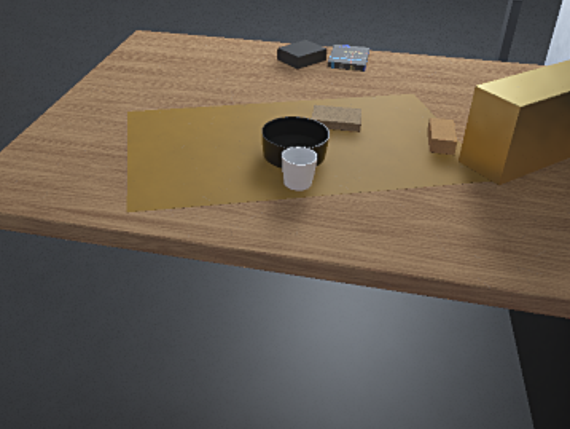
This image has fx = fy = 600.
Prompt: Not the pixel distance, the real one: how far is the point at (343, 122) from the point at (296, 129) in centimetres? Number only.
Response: 8.5

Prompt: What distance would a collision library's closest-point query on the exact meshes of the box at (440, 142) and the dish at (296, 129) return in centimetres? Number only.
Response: 16.2

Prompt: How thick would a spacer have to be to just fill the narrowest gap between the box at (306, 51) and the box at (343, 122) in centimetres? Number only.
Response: 19.5

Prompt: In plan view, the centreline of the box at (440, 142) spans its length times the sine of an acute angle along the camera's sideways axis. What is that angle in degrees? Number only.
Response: 7

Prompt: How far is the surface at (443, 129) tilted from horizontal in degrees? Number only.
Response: 0

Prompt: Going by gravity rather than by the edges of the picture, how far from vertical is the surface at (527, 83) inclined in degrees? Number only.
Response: 90

